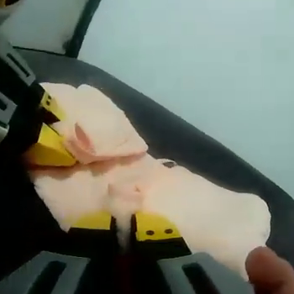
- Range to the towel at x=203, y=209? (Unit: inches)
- Approximately 5.8 in
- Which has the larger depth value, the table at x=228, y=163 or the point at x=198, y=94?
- The point at x=198, y=94
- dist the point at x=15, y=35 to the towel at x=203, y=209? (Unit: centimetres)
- Approximately 92.8 cm
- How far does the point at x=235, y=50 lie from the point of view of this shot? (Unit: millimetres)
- Approximately 487 mm
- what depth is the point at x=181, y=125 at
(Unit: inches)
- Approximately 20.9 in
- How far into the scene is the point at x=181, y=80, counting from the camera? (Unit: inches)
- Approximately 24.1 in
